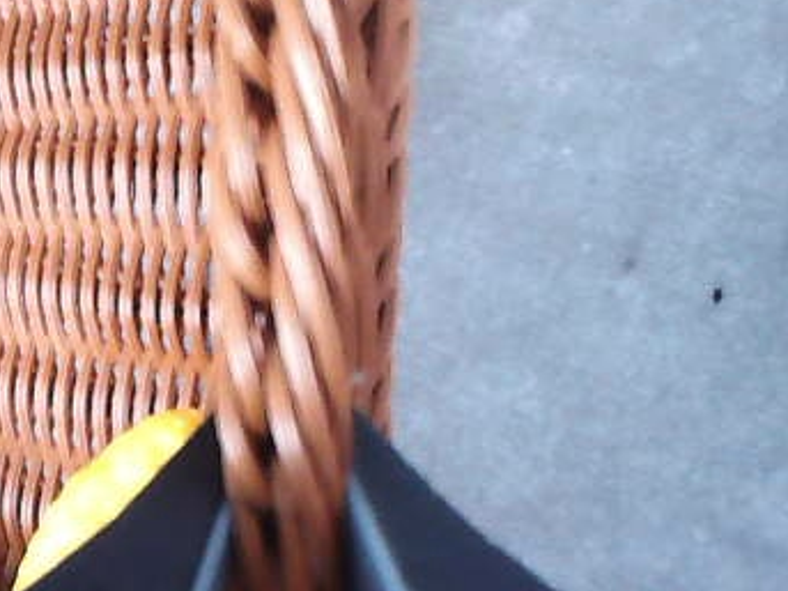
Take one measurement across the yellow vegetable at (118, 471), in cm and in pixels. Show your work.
Physical span ~ 3.9 cm
Endpoints: (16, 574), (180, 410)
Span in the image = sqrt((180 - 16)**2 + (574 - 410)**2) = 232 px
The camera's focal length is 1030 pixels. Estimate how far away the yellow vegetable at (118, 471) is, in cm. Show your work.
Depth = focal length * physical span / span in the image = 1030 * 3.9 / 232 = 17.3 cm
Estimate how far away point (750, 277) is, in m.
0.279
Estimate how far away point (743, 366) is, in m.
0.275
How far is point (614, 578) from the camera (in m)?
0.279
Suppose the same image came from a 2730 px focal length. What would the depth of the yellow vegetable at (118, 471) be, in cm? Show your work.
Depth = focal length * physical span / span in the image = 2730 * 3.9 / 232 = 45.9 cm
